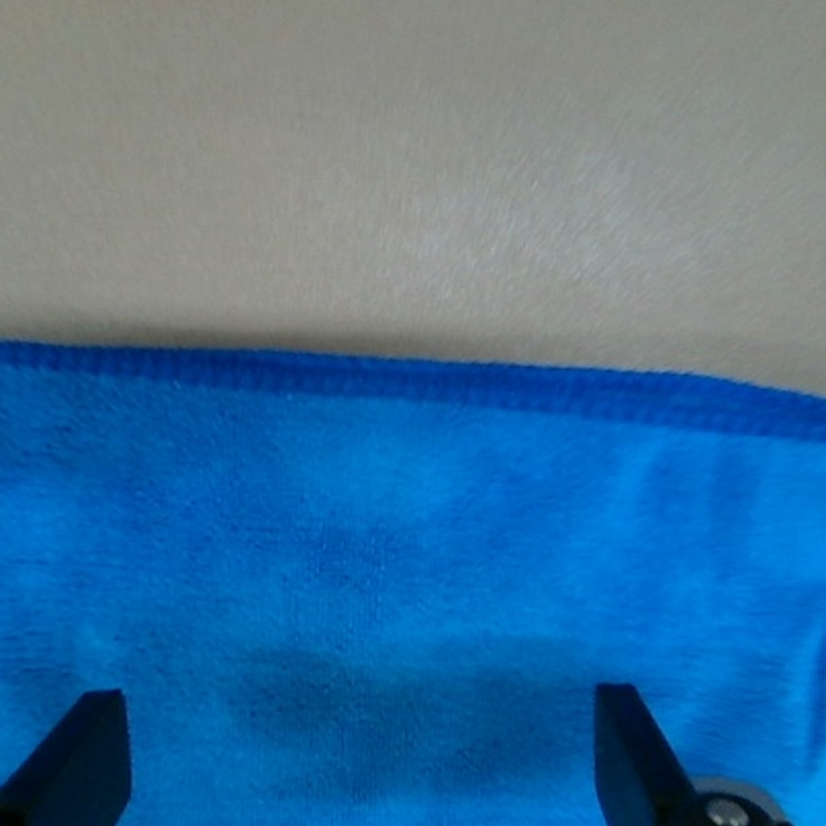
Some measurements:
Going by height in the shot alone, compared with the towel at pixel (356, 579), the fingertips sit lower.
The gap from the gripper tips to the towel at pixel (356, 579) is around 1.0 inches.
